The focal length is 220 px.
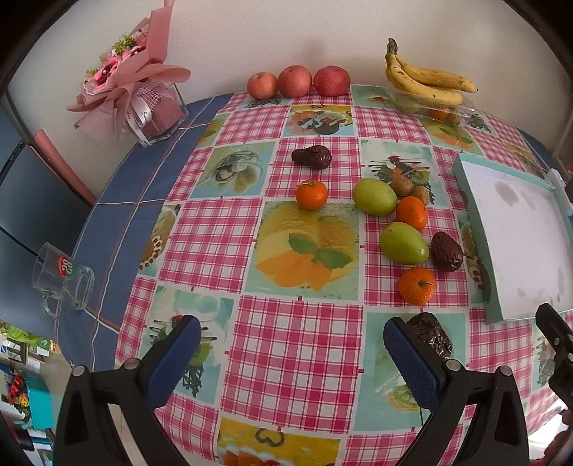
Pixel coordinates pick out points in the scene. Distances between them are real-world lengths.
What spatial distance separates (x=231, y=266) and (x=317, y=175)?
0.161m

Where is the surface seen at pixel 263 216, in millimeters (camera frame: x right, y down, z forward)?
(-32, -43, 261)

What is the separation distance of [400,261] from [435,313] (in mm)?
67

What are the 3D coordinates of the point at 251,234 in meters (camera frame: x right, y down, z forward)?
(-0.045, -0.021, 0.253)

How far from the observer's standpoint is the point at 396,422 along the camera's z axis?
0.139 m

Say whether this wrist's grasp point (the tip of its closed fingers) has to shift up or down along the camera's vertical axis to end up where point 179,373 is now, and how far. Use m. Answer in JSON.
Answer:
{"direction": "down", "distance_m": 0.017}

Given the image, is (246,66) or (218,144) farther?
(246,66)

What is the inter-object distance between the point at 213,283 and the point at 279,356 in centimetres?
10.7

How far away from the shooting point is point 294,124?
0.333 m

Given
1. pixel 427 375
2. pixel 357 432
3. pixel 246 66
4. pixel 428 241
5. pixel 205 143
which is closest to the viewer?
pixel 427 375

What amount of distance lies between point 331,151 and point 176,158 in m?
0.294

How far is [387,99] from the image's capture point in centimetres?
35.6

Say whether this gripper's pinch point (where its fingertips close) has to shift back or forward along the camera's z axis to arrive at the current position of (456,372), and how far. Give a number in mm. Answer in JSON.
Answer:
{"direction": "back", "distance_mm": 75}

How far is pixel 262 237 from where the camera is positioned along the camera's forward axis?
24.9cm

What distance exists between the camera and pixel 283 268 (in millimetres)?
228

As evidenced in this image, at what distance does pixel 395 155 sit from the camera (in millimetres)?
274

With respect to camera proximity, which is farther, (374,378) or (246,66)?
(246,66)

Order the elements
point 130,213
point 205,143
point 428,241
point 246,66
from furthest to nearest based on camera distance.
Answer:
point 246,66 > point 205,143 > point 130,213 > point 428,241

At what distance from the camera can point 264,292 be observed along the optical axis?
0.720ft

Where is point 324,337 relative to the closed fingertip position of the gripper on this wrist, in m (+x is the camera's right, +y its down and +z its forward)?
(0.031, 0.043, 0.060)

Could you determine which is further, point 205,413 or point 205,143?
point 205,143

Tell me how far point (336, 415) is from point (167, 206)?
1.156ft

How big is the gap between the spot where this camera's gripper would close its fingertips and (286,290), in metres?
0.087

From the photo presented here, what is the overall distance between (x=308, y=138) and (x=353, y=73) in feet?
0.912

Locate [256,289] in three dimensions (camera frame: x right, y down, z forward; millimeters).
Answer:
(-34, 38, 222)

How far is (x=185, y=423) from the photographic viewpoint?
0.161 m

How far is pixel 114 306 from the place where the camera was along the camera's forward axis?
241 mm
